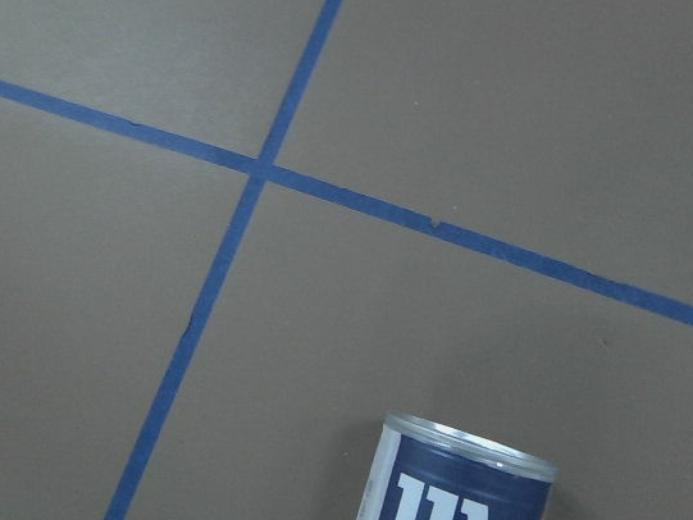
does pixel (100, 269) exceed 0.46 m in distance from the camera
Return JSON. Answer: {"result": false}
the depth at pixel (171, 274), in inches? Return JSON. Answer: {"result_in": 13.0}
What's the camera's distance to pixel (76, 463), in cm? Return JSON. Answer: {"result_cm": 31.3}
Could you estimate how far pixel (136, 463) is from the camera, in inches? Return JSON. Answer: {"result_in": 12.2}
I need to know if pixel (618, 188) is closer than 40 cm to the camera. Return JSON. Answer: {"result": true}
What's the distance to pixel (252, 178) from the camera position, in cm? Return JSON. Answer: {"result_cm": 33.8}
